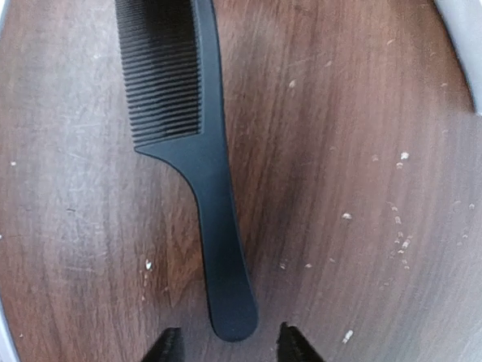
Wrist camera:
To be in line with the black comb at [169, 40], the fingertips should slide 22 mm to the left.
The along-axis distance from the fingertips to the black comb at [169, 40] works out to 38 mm.
